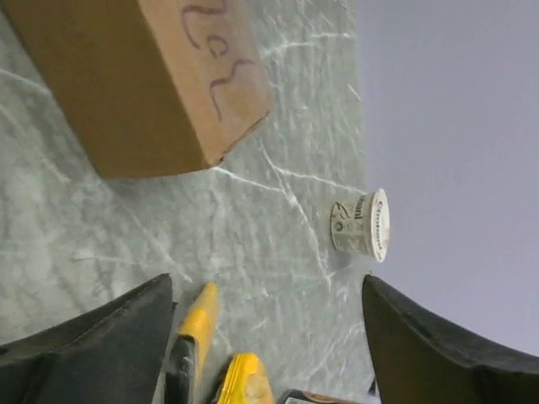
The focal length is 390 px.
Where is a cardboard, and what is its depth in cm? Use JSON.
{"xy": [159, 84], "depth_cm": 15.1}
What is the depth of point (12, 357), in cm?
7.0
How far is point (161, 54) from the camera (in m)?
0.143
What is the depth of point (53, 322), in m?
0.179
